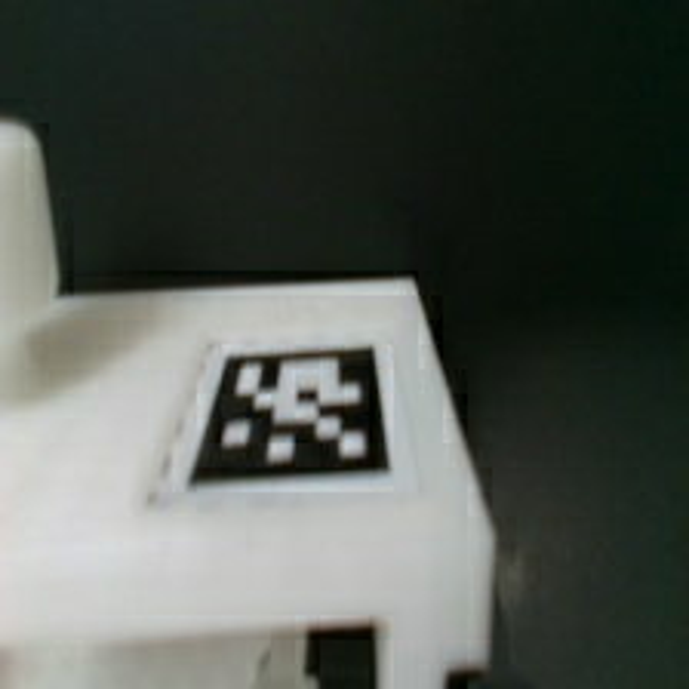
Tell me how far into the scene pixel (524,496) sits, measured from the camera. (in mm) Tell me briefly.

The camera is separated from pixel (524,496) by 91 millimeters.

If I'm looking through this camera, how far away is pixel (490,287)? (in mm) Tell me briefly.

Seen from the camera, pixel (490,287) lies at a depth of 83 millimeters.

Camera distance of pixel (530,81)? (in mm) Tell me briefly.

From the lens, pixel (530,81) is about 77 millimeters away.

Can you tell how far pixel (339,336) is from the camera? (in mm) Tell me briefly.

Pixel (339,336) has a depth from the camera of 76 millimeters.

